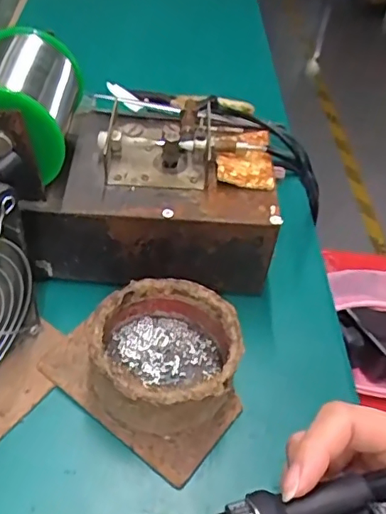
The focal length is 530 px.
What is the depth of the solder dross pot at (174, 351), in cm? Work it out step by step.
Edges: (88, 343), (243, 343)
Actual size ≈ 8.9 cm
Size in the image = 243 - 88 = 155 px
Depth = focal length × actual size / size in the image = 530 × 8.9 / 155 = 30.4 cm
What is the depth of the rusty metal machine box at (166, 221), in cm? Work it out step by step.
Edges: (22, 202), (281, 223)
Actual size ≈ 18.0 cm
Size in the image = √((281 - 22)² + (223 - 202)²) = 260 px
Depth = focal length × actual size / size in the image = 530 × 18.0 / 260 = 36.7 cm
